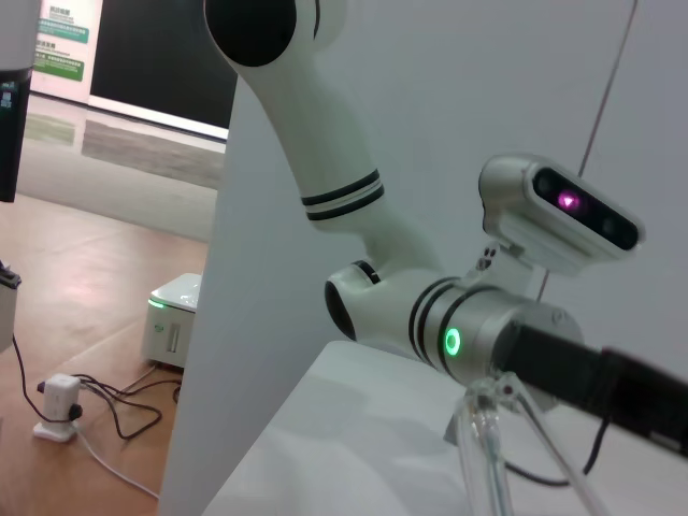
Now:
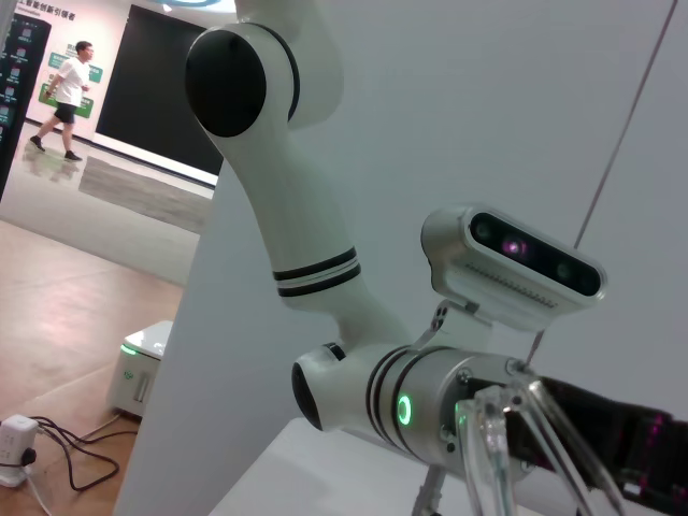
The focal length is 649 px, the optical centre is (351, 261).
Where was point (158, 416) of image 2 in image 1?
[202, 355]
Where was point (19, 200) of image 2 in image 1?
[26, 169]
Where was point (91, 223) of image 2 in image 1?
[100, 186]
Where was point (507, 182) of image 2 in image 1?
[515, 93]
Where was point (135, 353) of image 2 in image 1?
[163, 306]
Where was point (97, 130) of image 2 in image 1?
[91, 92]
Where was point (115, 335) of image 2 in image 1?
[139, 293]
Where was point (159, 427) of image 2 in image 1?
[202, 364]
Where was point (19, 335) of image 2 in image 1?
[48, 301]
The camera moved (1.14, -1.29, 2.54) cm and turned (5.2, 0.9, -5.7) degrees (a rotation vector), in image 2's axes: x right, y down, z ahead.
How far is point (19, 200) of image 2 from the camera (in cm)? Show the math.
In image 1: (26, 169)
Lens distortion: small
Corrected for the turn = (26, 169) rotated by (-5.2, -0.9, 5.7) degrees = (25, 196)
Disparity in x = 25 − 19 = 6 px, too small to triangulate
Depth ≈ 348.7 cm
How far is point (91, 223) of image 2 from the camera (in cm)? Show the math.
In image 1: (100, 186)
Lens distortion: small
Corrected for the turn = (100, 186) rotated by (-5.2, -0.9, 5.7) degrees = (96, 220)
Disparity in x = 96 − 91 = 5 px, too small to triangulate
Depth ≈ 355.4 cm
